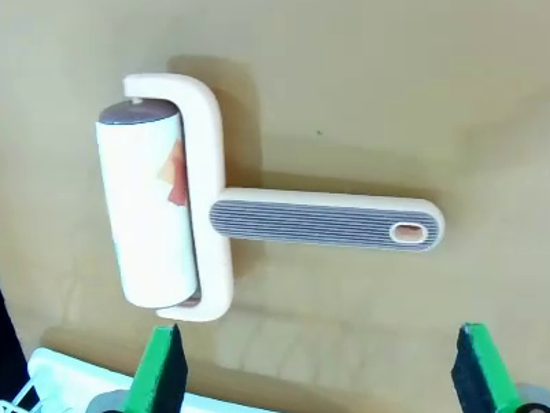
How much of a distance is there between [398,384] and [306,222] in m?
0.13

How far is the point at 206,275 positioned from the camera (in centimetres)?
25.3

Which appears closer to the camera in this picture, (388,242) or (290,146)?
(388,242)

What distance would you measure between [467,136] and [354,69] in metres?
0.06

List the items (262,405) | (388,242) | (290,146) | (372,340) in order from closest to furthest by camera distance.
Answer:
(388,242) < (290,146) < (372,340) < (262,405)

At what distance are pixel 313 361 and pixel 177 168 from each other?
0.478 feet

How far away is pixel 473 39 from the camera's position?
0.626 ft

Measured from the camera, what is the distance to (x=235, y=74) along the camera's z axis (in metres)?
0.23

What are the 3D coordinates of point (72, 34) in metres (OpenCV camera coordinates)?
(-0.116, -0.094, 0.251)

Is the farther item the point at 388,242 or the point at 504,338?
the point at 504,338

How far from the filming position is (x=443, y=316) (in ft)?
0.83

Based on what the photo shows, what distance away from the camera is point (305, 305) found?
0.28 meters

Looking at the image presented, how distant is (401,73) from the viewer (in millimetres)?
208

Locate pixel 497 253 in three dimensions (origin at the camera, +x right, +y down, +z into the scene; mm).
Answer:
(109, 24, 228)

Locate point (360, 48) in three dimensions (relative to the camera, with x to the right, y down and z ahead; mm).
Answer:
(37, -70, 209)

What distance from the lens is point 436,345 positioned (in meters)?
0.26

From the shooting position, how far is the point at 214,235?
0.796ft

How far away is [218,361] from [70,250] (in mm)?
123

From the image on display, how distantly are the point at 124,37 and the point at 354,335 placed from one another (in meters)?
0.21

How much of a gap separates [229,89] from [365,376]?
7.24 inches

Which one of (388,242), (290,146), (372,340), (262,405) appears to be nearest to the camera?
(388,242)

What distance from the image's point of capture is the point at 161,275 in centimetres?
24.5

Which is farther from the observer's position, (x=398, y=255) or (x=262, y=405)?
(x=262, y=405)
